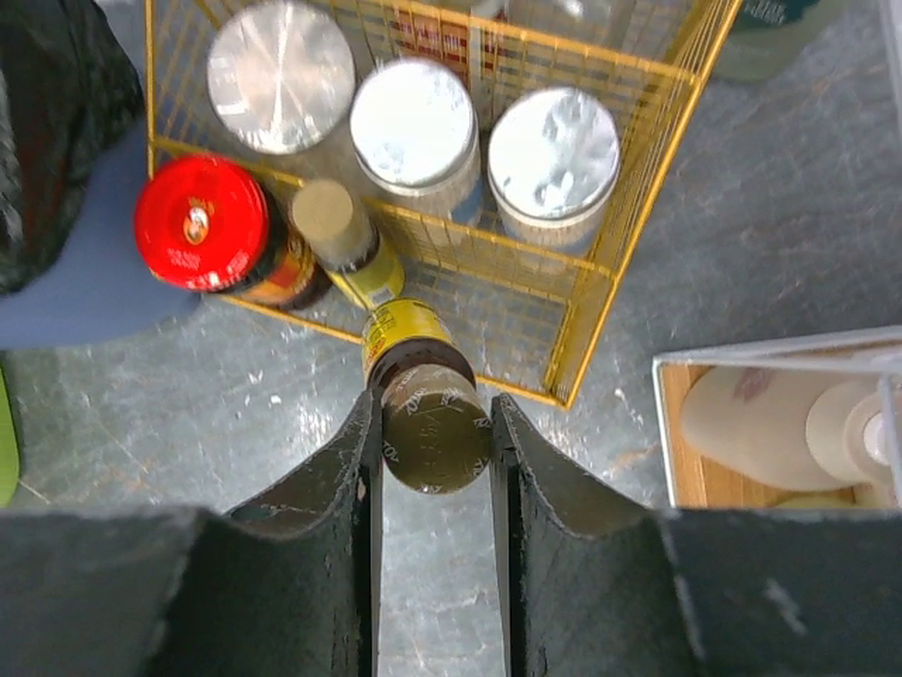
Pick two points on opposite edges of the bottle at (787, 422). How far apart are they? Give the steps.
Physical size ≈ 6.2 cm
Opposite edges: (784, 488), (790, 371)
Size in the image = sqrt((790 - 784)^2 + (488 - 371)^2) = 117 px
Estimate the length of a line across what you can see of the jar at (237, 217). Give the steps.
Physical size ≈ 5.9 cm
Opposite edges: (223, 292), (247, 173)
Size in the image = sqrt((247 - 223)^2 + (292 - 173)^2) = 121 px
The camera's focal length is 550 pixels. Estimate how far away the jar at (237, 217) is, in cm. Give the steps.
Distance = focal length * physical size / size in the image = 550 * 5.9 / 121 = 26.8 cm
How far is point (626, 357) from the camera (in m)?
0.42
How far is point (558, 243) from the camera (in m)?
0.27
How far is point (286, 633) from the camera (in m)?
0.06
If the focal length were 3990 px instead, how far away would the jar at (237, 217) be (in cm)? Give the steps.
Distance = focal length * physical size / size in the image = 3990 * 5.9 / 121 = 194.6 cm
